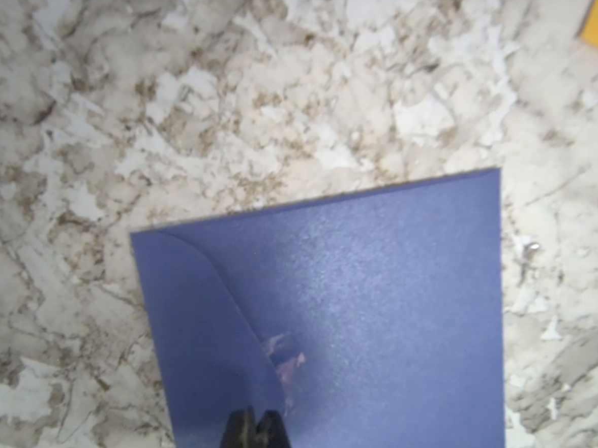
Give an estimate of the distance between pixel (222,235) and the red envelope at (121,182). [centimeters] The camera can't see the red envelope from here.
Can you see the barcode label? Nope
